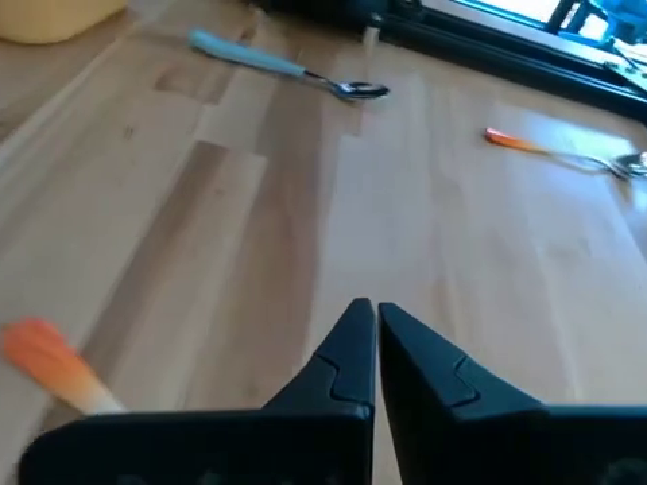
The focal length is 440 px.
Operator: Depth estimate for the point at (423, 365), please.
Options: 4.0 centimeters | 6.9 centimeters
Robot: 6.9 centimeters
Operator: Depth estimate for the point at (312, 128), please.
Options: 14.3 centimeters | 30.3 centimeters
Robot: 30.3 centimeters
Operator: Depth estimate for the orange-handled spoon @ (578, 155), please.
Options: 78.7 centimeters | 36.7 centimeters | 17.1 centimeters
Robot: 36.7 centimeters
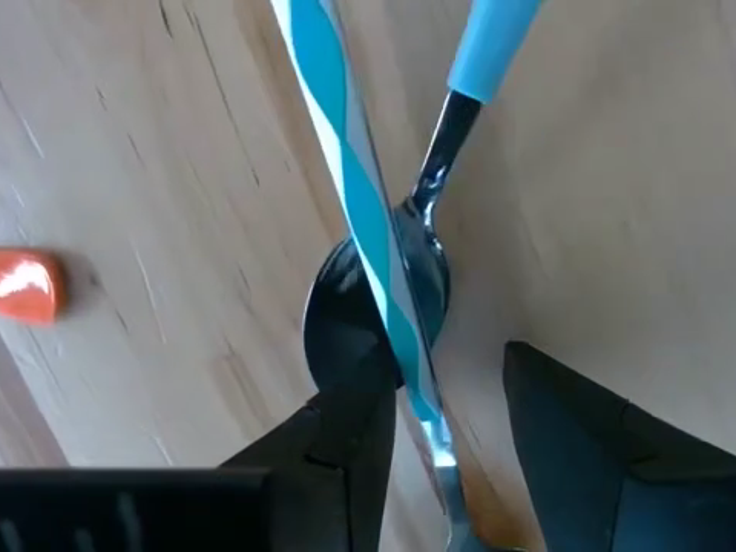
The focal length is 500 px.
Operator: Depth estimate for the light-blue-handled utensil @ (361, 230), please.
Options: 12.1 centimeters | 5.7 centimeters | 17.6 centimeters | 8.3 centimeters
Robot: 8.3 centimeters
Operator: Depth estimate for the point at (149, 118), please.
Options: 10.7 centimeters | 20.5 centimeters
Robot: 10.7 centimeters
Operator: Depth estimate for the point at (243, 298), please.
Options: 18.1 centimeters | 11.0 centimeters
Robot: 11.0 centimeters
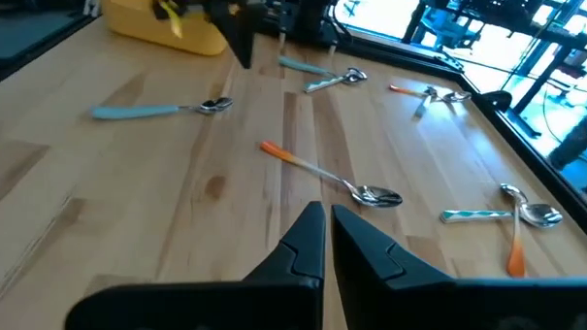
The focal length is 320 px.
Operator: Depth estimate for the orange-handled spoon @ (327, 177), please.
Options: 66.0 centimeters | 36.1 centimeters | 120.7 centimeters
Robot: 36.1 centimeters
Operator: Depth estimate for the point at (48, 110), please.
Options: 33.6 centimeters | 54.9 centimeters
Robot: 33.6 centimeters
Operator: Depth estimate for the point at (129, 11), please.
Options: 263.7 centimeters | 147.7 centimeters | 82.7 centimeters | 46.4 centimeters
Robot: 46.4 centimeters
